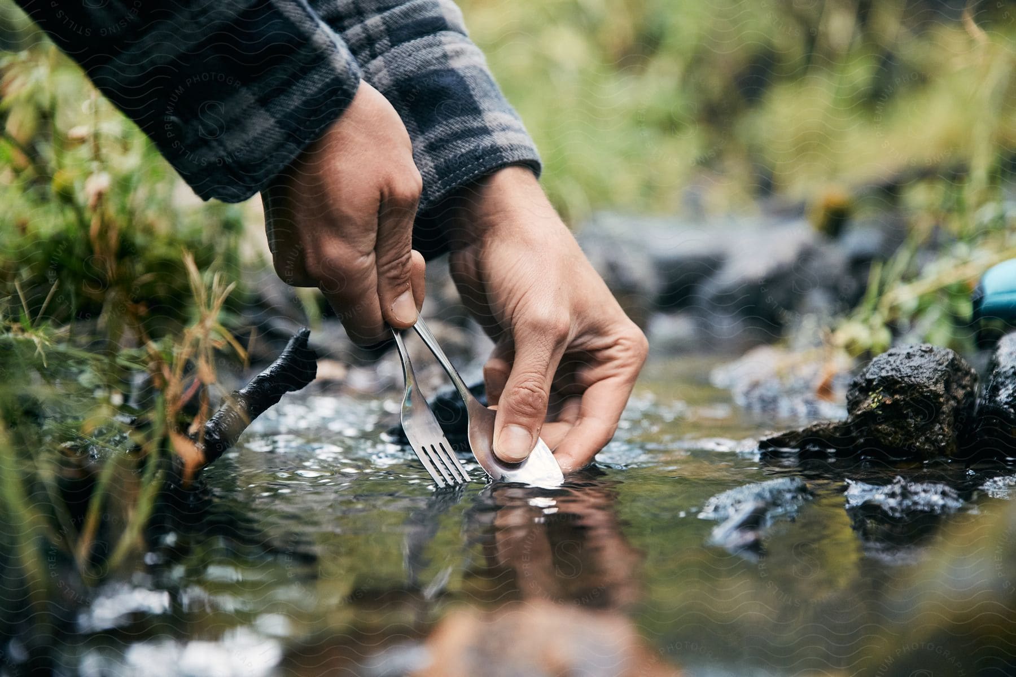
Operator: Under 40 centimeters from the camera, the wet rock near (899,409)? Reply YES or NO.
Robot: NO
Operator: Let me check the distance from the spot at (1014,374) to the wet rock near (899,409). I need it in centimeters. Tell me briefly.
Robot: ~8.0 centimeters
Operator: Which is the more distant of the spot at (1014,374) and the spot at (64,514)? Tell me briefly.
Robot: Farther: the spot at (1014,374)
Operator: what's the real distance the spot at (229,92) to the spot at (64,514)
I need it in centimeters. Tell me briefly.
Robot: My estimate is 23.9 centimeters.
